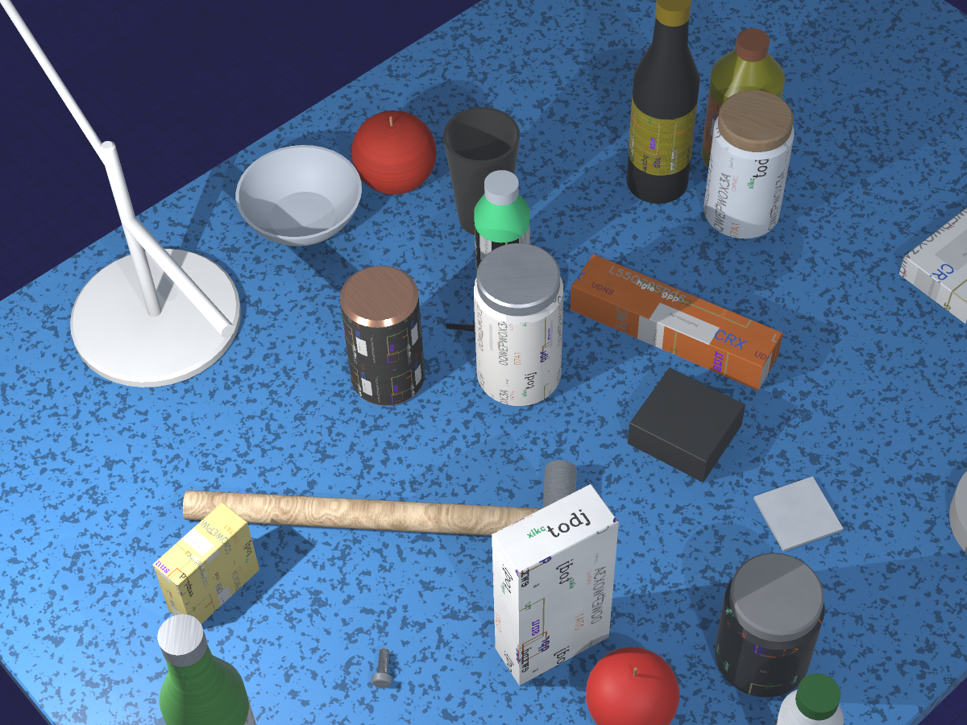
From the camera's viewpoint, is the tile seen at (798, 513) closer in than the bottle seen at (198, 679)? No
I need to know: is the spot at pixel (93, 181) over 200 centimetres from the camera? Yes
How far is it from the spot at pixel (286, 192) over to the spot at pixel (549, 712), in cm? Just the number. 59
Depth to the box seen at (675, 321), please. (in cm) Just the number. 151
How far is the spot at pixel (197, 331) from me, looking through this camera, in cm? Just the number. 154
